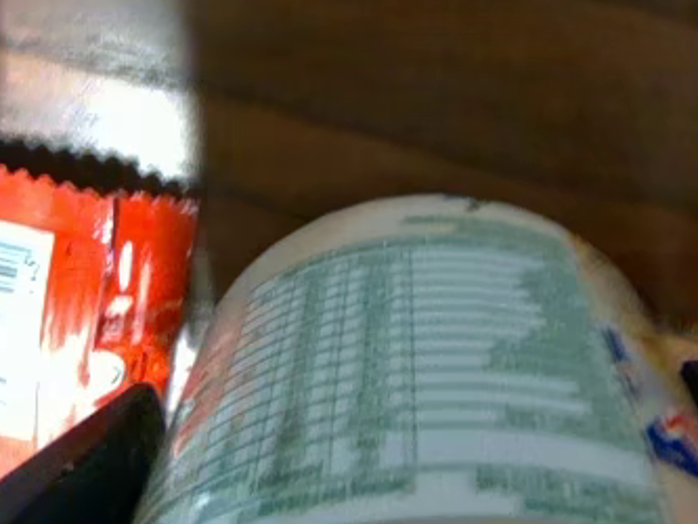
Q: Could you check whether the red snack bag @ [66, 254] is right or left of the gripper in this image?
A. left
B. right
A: A.
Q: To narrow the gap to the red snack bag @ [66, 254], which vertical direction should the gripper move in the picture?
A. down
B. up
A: B.
